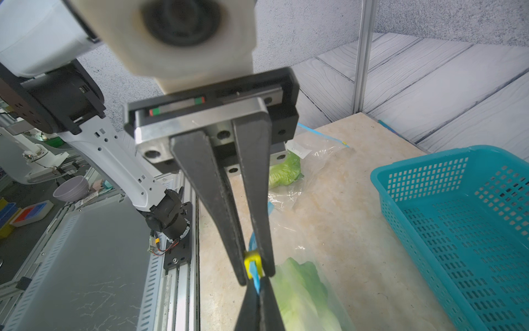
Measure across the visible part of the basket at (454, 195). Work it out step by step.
Physical size ≈ 28.4 cm
Edges: (449, 150), (449, 317)
Size in the image = 317 − 150 = 167 px
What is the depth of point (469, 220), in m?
0.376
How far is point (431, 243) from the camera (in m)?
0.368
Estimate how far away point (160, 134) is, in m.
0.088
